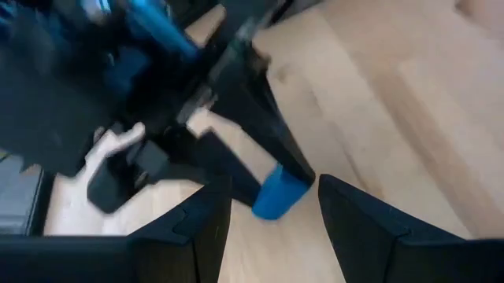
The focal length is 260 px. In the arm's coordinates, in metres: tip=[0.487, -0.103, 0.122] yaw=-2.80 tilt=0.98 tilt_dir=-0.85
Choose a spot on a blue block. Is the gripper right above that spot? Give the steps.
Blue block: at (284, 189)
Where the gripper would land: (340, 235)
Error right in the picture ≈ -0.007 m
Error up in the picture ≈ 0.009 m
Picture right, in the arm's axes = (cos(yaw), sin(yaw)) = (cos(-2.80), sin(-2.80)) = (-0.942, -0.335)
Picture up, in the arm's axes = (-sin(yaw), cos(yaw)) = (0.335, -0.942)
Move = error right × picture right + error up × picture up = -0.007 × (-0.942, -0.335) + 0.009 × (0.335, -0.942) = (0.010, -0.006) m
Goal = tip + move = (0.487, -0.103) + (0.010, -0.006) = (0.497, -0.109) m
Distance to move = √(0.010² + (-0.006)²) = 0.012 m
Lined up (within 0.02 m)? 0.012 < 0.02, so yes
